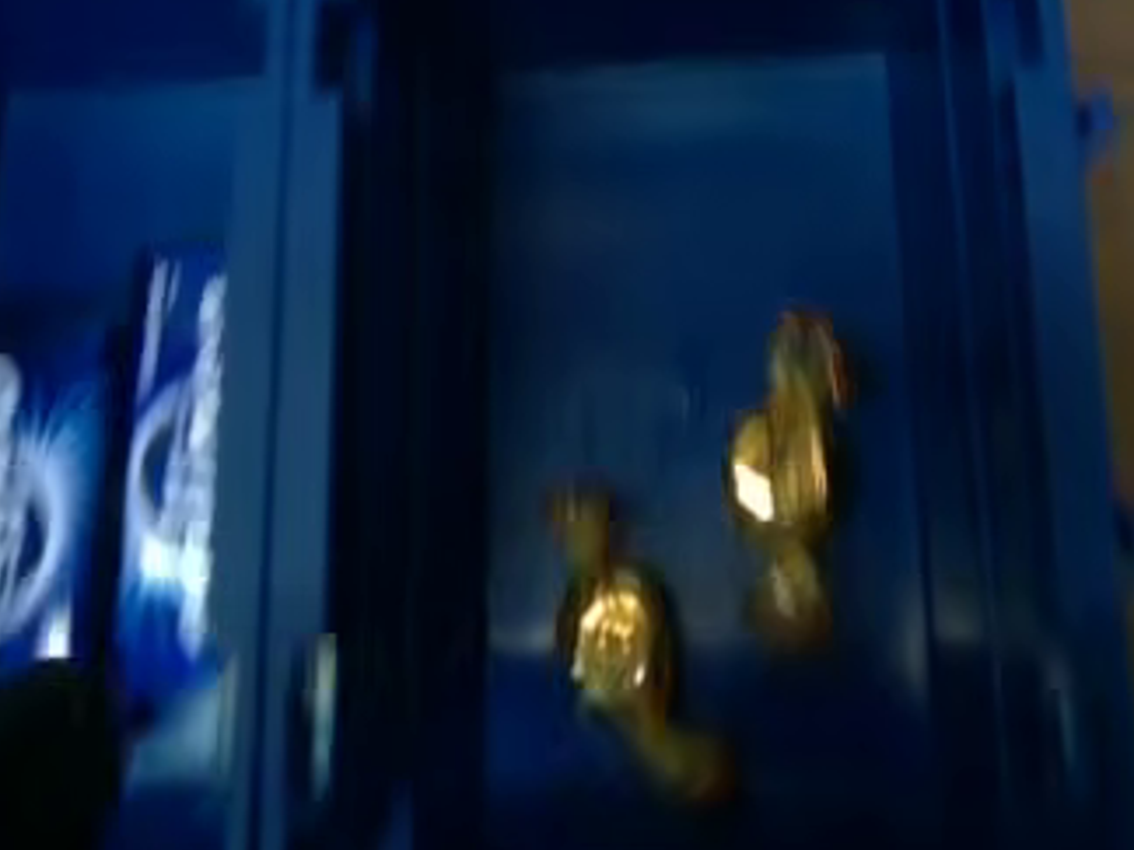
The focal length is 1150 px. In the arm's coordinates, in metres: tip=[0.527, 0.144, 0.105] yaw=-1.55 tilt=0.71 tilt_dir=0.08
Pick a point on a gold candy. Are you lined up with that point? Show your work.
Gold candy: pixel (614, 624)
Spot straight below the gripper: (693, 624)
Offset right in the image ≈ -0.014 m
Offset up in the image ≈ -0.001 m
Image right, in the arm's axes = (cos(yaw), sin(yaw)) = (cos(-1.55), sin(-1.55)) = (0.021, -1.000)
Image up, in the arm's axes = (-sin(yaw), cos(yaw)) = (1.000, 0.021)
Move = offset right · image right + offset up · image up = -0.014 · (0.021, -1.000) + (-0.001) · (1.000, 0.021) = (-0.001, 0.014) m
Goal = tip + move = (0.527, 0.144) + (-0.001, 0.014) = (0.526, 0.158) m
Length of the move = √((-0.001)² + 0.014²) = 0.014 m
Lined up (within 0.02 m)? 0.014 < 0.02, so yes
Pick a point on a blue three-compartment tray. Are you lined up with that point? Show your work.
Blue three-compartment tray: pixel (568, 54)
Spot straight below the gripper: (693, 624)
Offset right in the image ≈ -0.026 m
Offset up in the image ≈ 0.107 m
Image right, in the arm's axes = (cos(yaw), sin(yaw)) = (cos(-1.55), sin(-1.55)) = (0.021, -1.000)
Image up, in the arm's axes = (-sin(yaw), cos(yaw)) = (1.000, 0.021)
Move = offset right · image right + offset up · image up = -0.026 · (0.021, -1.000) + 0.107 · (1.000, 0.021) = (0.106, 0.028) m
Goal = tip + move = (0.527, 0.144) + (0.106, 0.028) = (0.633, 0.172) m
Length of the move = √(0.106² + 0.028²) = 0.110 m
Lined up (within 0.02 m)? 0.110 ≥ 0.02, so no
